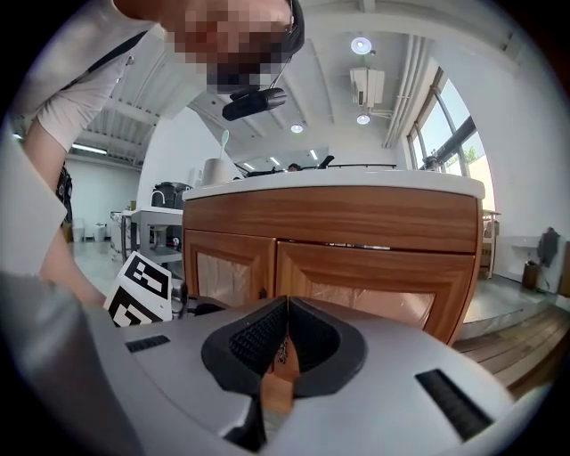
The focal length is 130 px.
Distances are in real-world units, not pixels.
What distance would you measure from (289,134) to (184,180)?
632.6 cm

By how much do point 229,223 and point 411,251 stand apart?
29.4 centimetres

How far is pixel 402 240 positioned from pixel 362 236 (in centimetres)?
5.2

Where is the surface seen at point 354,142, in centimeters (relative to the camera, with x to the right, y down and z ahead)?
(346.6, -444.3, 573.9)

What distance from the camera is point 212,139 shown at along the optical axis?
145.35 inches

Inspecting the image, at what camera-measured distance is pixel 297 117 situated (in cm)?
584.0

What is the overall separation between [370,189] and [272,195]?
0.466ft

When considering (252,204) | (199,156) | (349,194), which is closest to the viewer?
(349,194)

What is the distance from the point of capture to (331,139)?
6.161m

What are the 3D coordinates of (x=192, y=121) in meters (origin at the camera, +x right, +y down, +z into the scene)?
(-2.838, -3.224, 2.879)

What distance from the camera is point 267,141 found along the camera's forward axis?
23.939 feet

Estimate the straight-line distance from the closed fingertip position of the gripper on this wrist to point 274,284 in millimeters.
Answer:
107

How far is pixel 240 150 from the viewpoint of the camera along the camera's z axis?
8007 mm

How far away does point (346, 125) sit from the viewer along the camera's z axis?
5721 mm

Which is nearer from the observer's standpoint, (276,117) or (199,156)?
(199,156)

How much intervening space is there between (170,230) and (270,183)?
7.961 ft

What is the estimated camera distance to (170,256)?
0.825 meters

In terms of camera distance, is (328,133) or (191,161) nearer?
(191,161)

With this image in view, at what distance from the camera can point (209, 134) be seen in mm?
3560

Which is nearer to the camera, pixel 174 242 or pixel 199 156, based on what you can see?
pixel 174 242

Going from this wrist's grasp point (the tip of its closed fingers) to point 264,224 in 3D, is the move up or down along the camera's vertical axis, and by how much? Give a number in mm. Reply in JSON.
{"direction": "up", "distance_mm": 59}

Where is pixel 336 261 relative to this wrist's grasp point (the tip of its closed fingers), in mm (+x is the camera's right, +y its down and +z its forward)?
(71, -10, 61)

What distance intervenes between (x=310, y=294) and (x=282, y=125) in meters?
8.571

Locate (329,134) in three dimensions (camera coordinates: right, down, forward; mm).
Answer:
(2292, -5036, 6158)

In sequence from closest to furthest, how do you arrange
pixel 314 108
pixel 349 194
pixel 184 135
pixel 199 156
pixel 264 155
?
pixel 349 194 → pixel 184 135 → pixel 199 156 → pixel 314 108 → pixel 264 155

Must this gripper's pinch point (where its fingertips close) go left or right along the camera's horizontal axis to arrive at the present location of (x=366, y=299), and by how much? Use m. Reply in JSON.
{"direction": "right", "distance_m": 0.112}

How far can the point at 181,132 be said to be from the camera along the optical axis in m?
2.620
